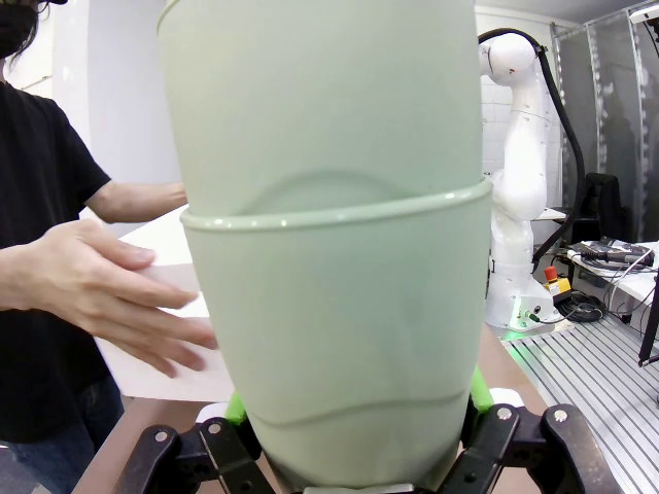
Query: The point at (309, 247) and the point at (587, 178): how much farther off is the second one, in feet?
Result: 7.9 feet
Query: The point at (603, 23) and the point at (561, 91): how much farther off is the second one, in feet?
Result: 3.0 feet
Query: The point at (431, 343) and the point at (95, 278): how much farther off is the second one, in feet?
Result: 0.5 feet
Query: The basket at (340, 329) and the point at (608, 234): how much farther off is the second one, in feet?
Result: 7.3 feet
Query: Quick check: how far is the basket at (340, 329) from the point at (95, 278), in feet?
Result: 0.8 feet
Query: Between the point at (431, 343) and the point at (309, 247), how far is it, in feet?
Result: 0.1 feet
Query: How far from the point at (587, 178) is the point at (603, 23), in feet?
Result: 5.4 feet
